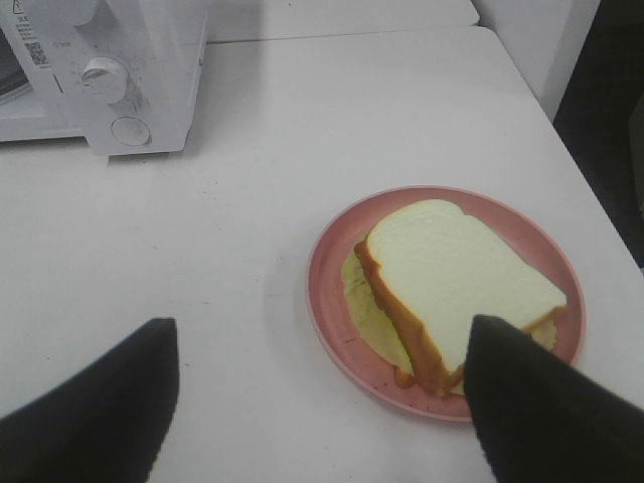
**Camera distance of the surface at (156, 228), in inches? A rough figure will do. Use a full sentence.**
The camera sees the surface at (156, 228) at a depth of 19 in.

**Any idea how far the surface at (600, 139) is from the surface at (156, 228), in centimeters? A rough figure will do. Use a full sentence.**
A straight line from the surface at (600, 139) to the surface at (156, 228) would be 147 cm long.

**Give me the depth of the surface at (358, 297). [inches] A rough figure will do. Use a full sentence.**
Relative to the camera, the surface at (358, 297) sits at a depth of 15 in.

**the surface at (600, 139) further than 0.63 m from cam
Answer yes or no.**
Yes

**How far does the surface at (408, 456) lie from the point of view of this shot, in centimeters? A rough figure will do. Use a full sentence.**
The surface at (408, 456) appears at a camera distance of 34 cm.

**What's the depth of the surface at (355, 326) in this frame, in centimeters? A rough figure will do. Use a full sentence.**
Relative to the camera, the surface at (355, 326) sits at a depth of 39 cm.

